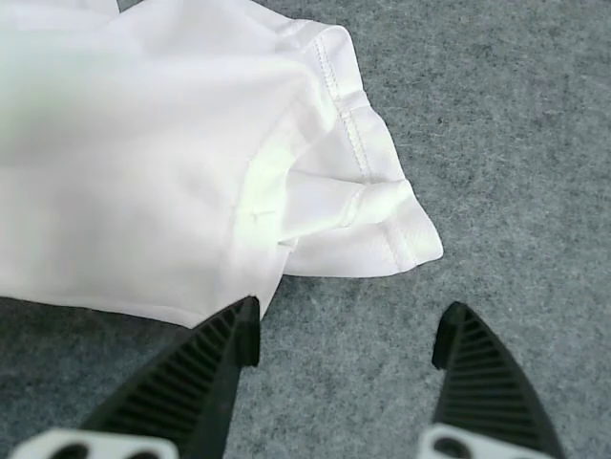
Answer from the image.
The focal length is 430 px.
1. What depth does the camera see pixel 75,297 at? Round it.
About 13 centimeters from the camera.
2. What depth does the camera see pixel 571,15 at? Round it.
About 25 centimeters from the camera.
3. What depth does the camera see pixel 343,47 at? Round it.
About 21 centimeters from the camera.
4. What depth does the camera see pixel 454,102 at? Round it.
About 22 centimeters from the camera.
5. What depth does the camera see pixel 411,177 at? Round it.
About 20 centimeters from the camera.
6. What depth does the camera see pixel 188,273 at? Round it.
About 14 centimeters from the camera.
